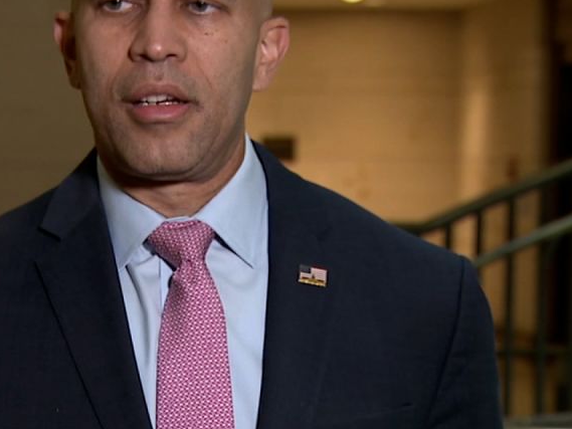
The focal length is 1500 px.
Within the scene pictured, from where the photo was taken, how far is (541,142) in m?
9.68

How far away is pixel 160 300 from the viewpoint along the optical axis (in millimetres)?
1500

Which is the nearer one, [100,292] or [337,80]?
[100,292]

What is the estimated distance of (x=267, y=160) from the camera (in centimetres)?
162

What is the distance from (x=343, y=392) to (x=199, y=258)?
195mm

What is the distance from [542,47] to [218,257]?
8.47m

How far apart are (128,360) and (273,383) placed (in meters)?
0.14

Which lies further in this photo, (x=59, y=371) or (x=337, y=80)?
(x=337, y=80)

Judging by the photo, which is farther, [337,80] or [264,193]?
[337,80]

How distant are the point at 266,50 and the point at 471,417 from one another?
44 centimetres

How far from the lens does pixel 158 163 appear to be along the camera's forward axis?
57.4 inches

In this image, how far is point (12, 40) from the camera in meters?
5.02

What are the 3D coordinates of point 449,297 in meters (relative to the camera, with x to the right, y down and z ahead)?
(0.17, 0.08, 1.54)

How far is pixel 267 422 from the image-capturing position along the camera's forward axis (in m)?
1.41

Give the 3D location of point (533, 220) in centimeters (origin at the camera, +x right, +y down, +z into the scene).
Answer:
(159, 4, 978)

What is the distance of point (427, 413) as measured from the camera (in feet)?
4.89

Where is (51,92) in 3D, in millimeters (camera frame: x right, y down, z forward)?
(-801, -416, 5083)

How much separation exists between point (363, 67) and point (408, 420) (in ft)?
31.5

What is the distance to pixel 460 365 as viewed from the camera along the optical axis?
151 centimetres

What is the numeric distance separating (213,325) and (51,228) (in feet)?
0.64

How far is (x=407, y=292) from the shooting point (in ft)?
5.01
